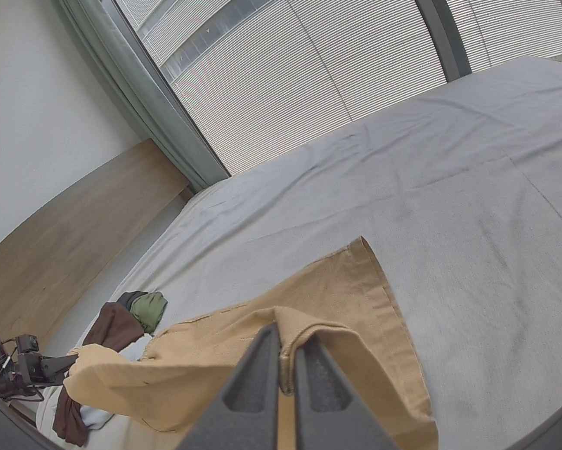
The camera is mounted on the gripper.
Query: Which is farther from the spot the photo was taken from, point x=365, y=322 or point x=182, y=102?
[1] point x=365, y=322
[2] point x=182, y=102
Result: 2
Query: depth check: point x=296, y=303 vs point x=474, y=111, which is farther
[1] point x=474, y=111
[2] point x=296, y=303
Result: 1
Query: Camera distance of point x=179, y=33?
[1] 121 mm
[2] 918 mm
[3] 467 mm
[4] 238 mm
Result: 2
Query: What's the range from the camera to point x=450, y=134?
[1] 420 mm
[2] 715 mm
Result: 1
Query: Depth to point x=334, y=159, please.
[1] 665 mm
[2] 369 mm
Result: 1
